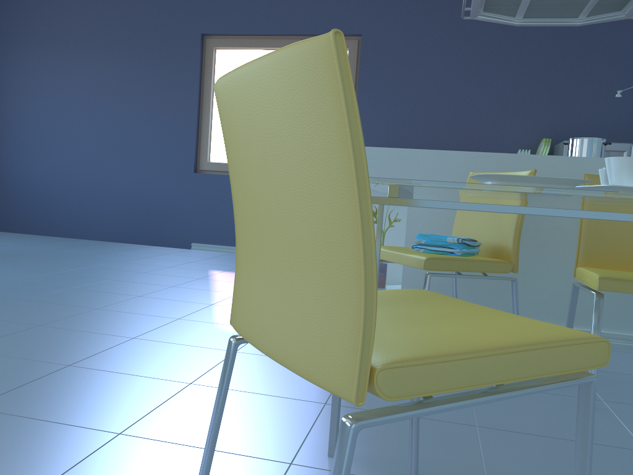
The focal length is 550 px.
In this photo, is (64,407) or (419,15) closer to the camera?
(64,407)

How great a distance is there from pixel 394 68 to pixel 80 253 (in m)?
2.96

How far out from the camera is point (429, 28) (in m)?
4.56

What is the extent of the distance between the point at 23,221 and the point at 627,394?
5.48m

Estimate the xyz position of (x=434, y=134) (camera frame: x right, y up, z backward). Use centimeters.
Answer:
(99, 86, -459)

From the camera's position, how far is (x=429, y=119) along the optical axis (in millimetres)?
4592

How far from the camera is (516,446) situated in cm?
128

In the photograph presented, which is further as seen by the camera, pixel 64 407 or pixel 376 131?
pixel 376 131

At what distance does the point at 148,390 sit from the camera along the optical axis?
1467 mm

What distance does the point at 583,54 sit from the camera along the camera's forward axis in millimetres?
4316

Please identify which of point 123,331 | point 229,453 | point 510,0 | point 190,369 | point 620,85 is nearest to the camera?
point 229,453

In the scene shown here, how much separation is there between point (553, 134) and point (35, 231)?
4883 mm

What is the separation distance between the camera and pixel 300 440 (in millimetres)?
1230

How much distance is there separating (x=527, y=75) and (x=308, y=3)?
1947 millimetres

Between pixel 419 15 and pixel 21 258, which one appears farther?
pixel 419 15

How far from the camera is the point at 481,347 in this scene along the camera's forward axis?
2.13 ft

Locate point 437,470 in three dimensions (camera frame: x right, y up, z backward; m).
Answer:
(0.25, -0.48, -1.13)

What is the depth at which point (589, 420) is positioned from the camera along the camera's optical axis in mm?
744

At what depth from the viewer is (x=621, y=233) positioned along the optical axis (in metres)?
1.88

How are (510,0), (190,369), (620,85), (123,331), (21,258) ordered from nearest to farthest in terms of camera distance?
1. (190,369)
2. (123,331)
3. (510,0)
4. (21,258)
5. (620,85)

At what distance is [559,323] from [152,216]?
12.7 feet

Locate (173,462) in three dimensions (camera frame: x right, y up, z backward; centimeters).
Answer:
(-28, -45, -109)

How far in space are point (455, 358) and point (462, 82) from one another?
169 inches
